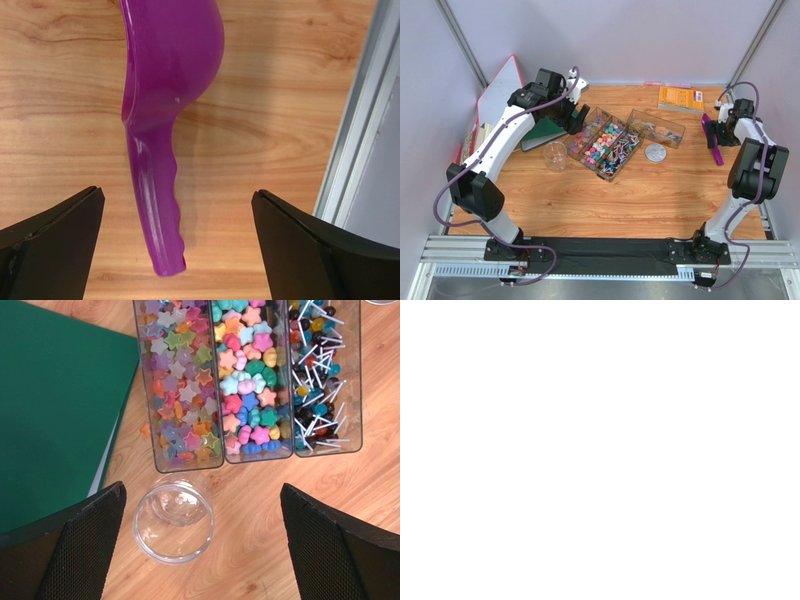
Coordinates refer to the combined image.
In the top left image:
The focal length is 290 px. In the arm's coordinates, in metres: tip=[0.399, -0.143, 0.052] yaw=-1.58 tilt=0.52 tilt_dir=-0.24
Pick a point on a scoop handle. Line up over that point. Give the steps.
Scoop handle: pixel (156, 201)
Where the gripper would land: (172, 173)
Gap right in the image ≈ -0.010 m
Gap up in the image ≈ -0.016 m
Image right, in the arm's axes = (cos(yaw), sin(yaw)) = (cos(-1.58), sin(-1.58)) = (-0.009, -1.000)
Image up, in the arm's axes = (-sin(yaw), cos(yaw)) = (1.000, -0.009)
Move = gap right · image right + gap up · image up = -0.010 · (-0.009, -1.000) + (-0.016) · (1.000, -0.009) = (-0.016, 0.010) m
New position = tip + move = (0.399, -0.143) + (-0.016, 0.010) = (0.383, -0.133) m
Length of the move = √((-0.016)² + 0.010²) = 0.019 m
Lined up before moving (within 0.02 m)? 0.019 < 0.02, so yes
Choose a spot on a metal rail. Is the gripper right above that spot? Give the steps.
Metal rail: pixel (359, 134)
Where the gripper would land: (172, 173)
Gap right in the image ≈ 0.142 m
Gap up in the image ≈ 0.009 m
Image right, in the arm's axes = (cos(yaw), sin(yaw)) = (cos(-1.58), sin(-1.58)) = (-0.009, -1.000)
Image up, in the arm's axes = (-sin(yaw), cos(yaw)) = (1.000, -0.009)
Move = gap right · image right + gap up · image up = 0.142 · (-0.009, -1.000) + 0.009 · (1.000, -0.009) = (0.008, -0.142) m
New position = tip + move = (0.399, -0.143) + (0.008, -0.142) = (0.407, -0.285) m
Length of the move = √(0.008² + (-0.142)²) = 0.142 m
Lined up (within 0.02 m)? 0.142 ≥ 0.02, so no
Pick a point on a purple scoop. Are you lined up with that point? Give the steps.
Purple scoop: pixel (164, 121)
Where the gripper would land: (172, 173)
Gap right in the image ≈ -0.003 m
Gap up in the image ≈ 0.033 m
Image right, in the arm's axes = (cos(yaw), sin(yaw)) = (cos(-1.58), sin(-1.58)) = (-0.009, -1.000)
Image up, in the arm's axes = (-sin(yaw), cos(yaw)) = (1.000, -0.009)
Move = gap right · image right + gap up · image up = -0.003 · (-0.009, -1.000) + 0.033 · (1.000, -0.009) = (0.033, 0.003) m
New position = tip + move = (0.399, -0.143) + (0.033, 0.003) = (0.432, -0.140) m
Length of the move = √(0.033² + 0.003²) = 0.033 m
Lined up (within 0.02 m)? 0.033 ≥ 0.02, so no
